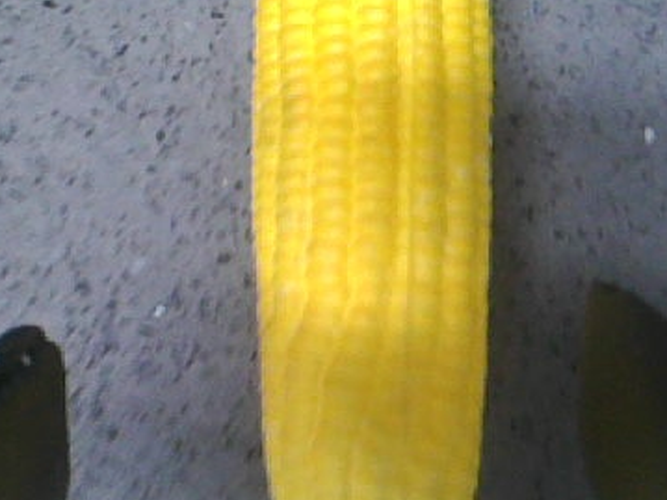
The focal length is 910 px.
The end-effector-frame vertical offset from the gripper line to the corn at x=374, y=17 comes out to three centimetres up.
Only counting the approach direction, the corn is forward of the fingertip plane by eight centimetres.
